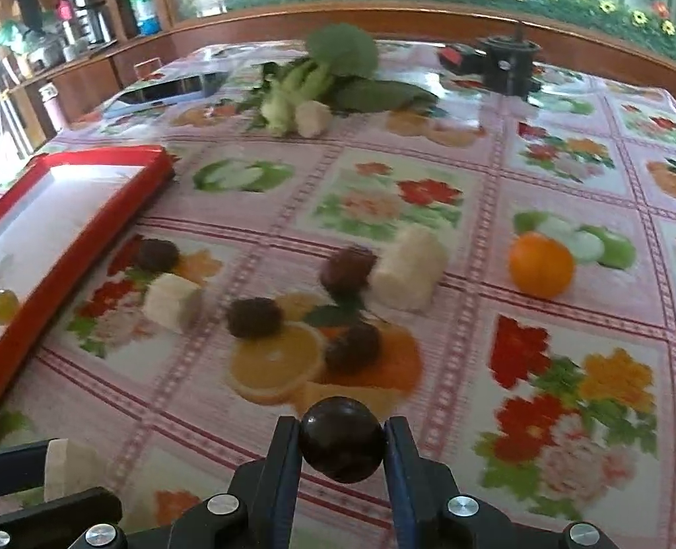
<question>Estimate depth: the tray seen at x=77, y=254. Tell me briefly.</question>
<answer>Roughly 8.7 inches from the viewpoint.</answer>
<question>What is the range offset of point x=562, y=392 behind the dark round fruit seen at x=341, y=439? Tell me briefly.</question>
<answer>My estimate is 2.1 inches.</answer>
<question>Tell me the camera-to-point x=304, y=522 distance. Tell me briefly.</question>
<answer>Point x=304, y=522 sits about 5.1 inches away.</answer>
